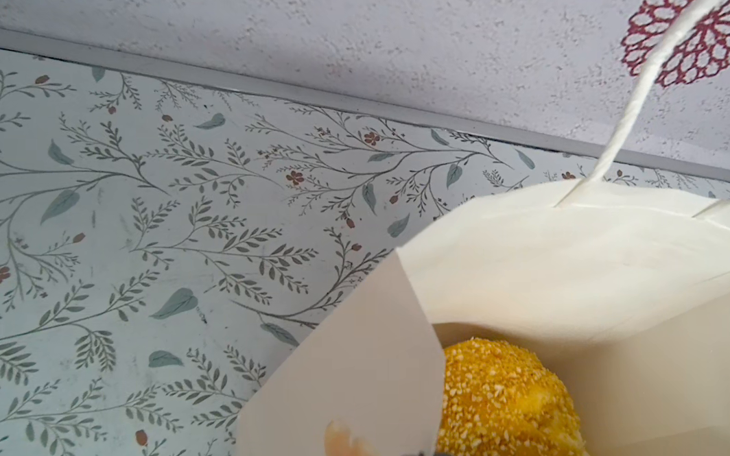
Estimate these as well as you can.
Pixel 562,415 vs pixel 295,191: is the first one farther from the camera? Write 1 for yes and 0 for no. 0
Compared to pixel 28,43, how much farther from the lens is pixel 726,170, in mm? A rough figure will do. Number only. 133
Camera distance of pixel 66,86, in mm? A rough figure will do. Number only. 446
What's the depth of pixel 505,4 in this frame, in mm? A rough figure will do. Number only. 433
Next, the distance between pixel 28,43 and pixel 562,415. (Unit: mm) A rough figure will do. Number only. 529
